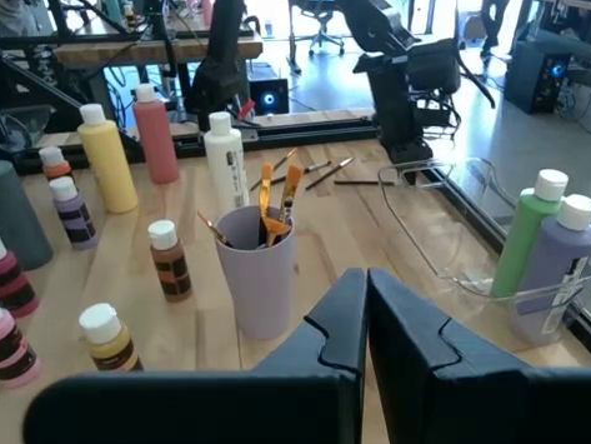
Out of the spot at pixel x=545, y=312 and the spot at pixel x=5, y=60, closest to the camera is the spot at pixel x=545, y=312.
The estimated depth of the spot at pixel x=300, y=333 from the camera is 7.0 centimeters.
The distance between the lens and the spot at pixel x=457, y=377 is 5.3 centimeters.
